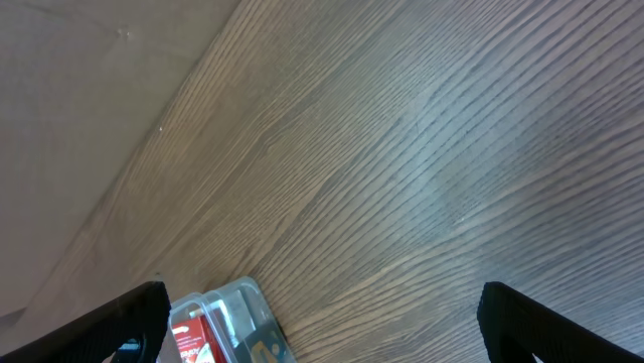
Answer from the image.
Looking at this photo, what's the depth of point (347, 145)? Answer in a sentence.
Answer: In this image, the depth of point (347, 145) is roughly 37.4 centimeters.
Please estimate how far point (217, 278) lies from point (592, 126). Answer in a sentence.
Answer: The distance from point (217, 278) to point (592, 126) is 48.1 centimeters.
Estimate depth: point (37, 232). Answer in a sentence.
Answer: The distance from the camera to point (37, 232) is 59.8 centimeters.
For this image, determine the depth of point (217, 278). Answer in a sentence.
Answer: Point (217, 278) has a depth from the camera of 49.2 centimeters.
Has point (592, 126) got more than 10 centimeters of space between it and the camera? (yes/no)
Answer: Yes.
What's the z-distance of point (547, 19) from the camera? Answer in a sentence.
Answer: Point (547, 19) appears at a camera distance of 27.7 centimeters.
Work out how far point (301, 163) is from the camera's viewpoint. Answer in a sentence.
Answer: The camera is separated from point (301, 163) by 40.5 centimeters.
